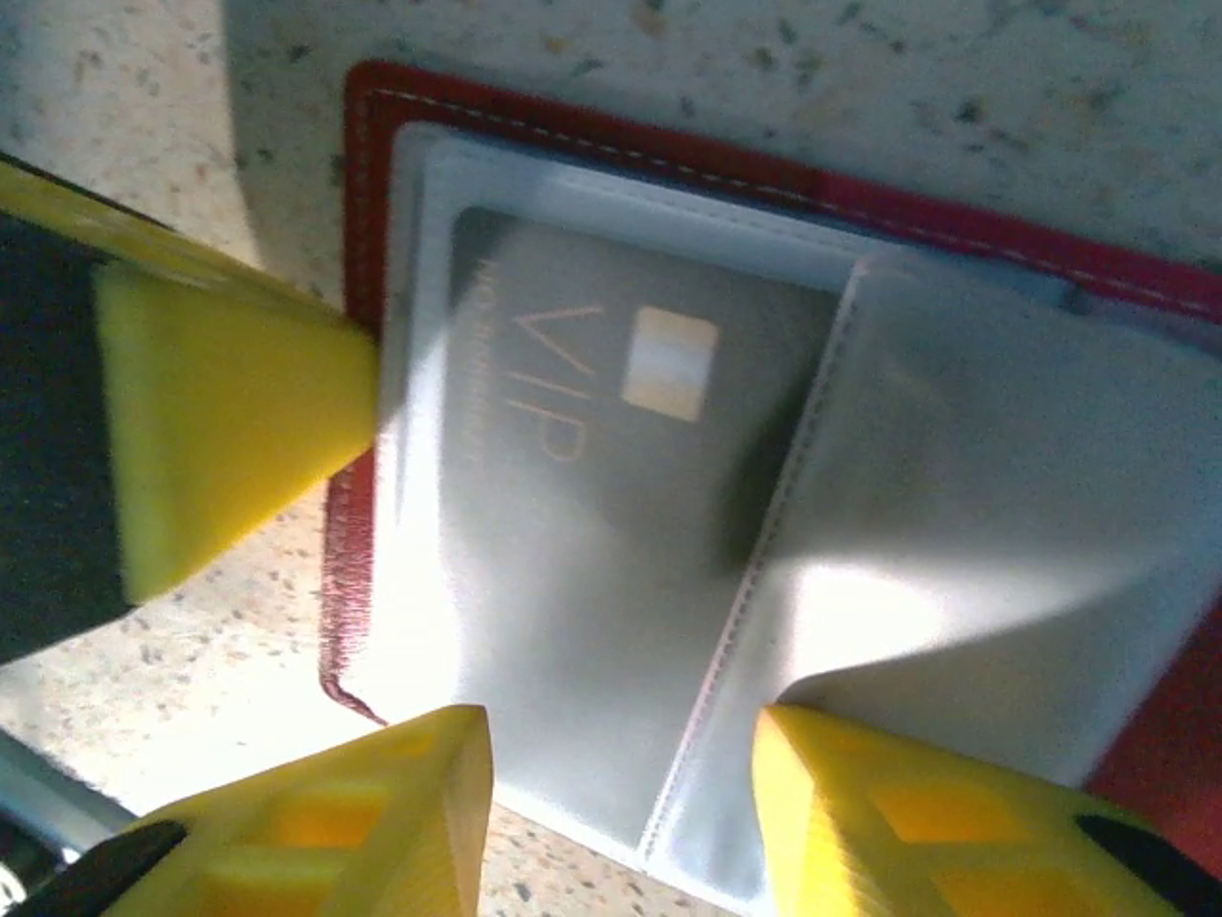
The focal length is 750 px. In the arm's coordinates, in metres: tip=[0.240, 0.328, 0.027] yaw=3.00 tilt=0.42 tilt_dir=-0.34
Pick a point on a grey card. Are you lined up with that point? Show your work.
Grey card: at (573, 516)
Where the gripper would land: (642, 714)
Offset right in the image ≈ -0.008 m
Offset up in the image ≈ 0.028 m
Image right, in the arm's axes = (cos(yaw), sin(yaw)) = (cos(3.00), sin(3.00)) = (-0.990, 0.141)
Image up, in the arm's axes = (-sin(yaw), cos(yaw)) = (-0.141, -0.990)
Move = offset right × image right + offset up × image up = -0.008 × (-0.990, 0.141) + 0.028 × (-0.141, -0.990) = (0.004, -0.029) m
Target = tip + move = (0.240, 0.328) + (0.004, -0.029) = (0.244, 0.299) m
Length of the move = √(0.004² + (-0.029)²) = 0.029 m
Lined up (within 0.02 m)? 0.029 ≥ 0.02, so no
